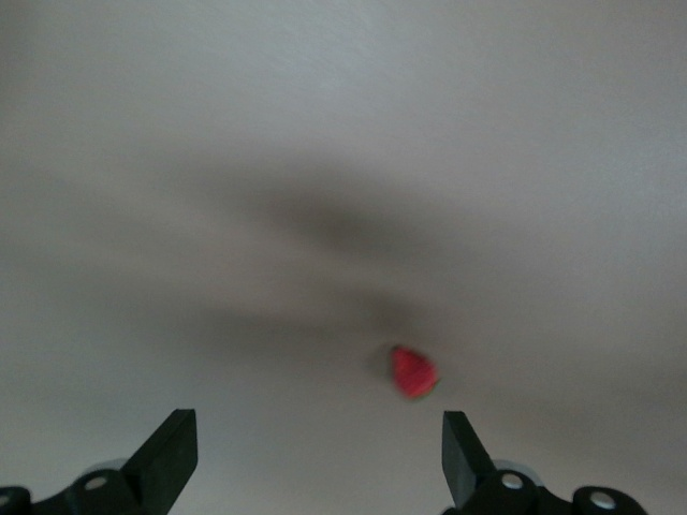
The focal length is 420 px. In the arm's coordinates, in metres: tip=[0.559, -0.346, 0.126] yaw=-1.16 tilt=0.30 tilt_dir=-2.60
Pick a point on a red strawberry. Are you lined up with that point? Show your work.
Red strawberry: pixel (415, 378)
Going straight down, the gripper lands at: (322, 281)
Error right in the image ~ 0.063 m
Error up in the image ~ -0.069 m
Image right, in the arm's axes = (cos(yaw), sin(yaw)) = (cos(-1.16), sin(-1.16)) = (0.399, -0.917)
Image up, in the arm's axes = (-sin(yaw), cos(yaw)) = (0.917, 0.399)
Move = error right * image right + error up * image up = 0.063 * (0.399, -0.917) + (-0.069) * (0.917, 0.399) = (-0.038, -0.085) m
Goal = tip + move = (0.559, -0.346) + (-0.038, -0.085) = (0.521, -0.431) m
Distance to move = sqrt((-0.038)**2 + (-0.085)**2) = 0.093 m
Lined up (within 0.02 m)? 0.093 >= 0.02, so no
